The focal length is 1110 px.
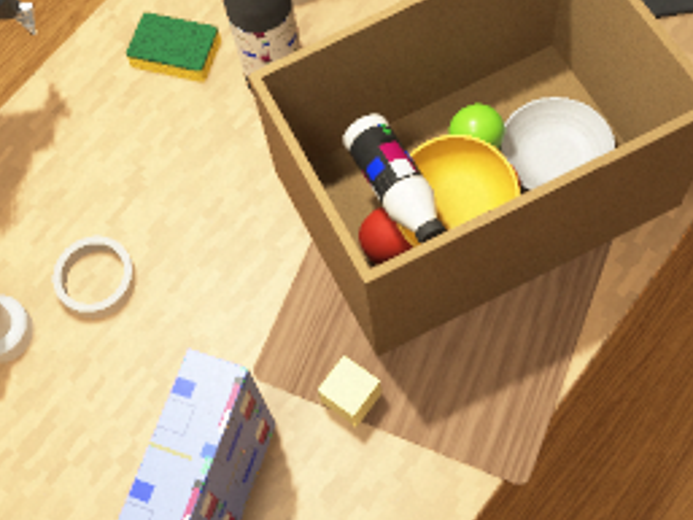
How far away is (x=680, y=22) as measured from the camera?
1370 millimetres

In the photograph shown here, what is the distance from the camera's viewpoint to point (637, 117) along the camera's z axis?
1.24 meters

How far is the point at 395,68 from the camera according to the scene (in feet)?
4.06

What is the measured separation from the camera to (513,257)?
1162 millimetres

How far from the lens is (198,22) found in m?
1.39

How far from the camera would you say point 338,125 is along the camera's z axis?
128.4cm

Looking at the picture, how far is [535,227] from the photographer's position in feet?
3.66

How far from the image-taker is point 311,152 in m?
1.31

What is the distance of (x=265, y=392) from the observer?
4.028 ft
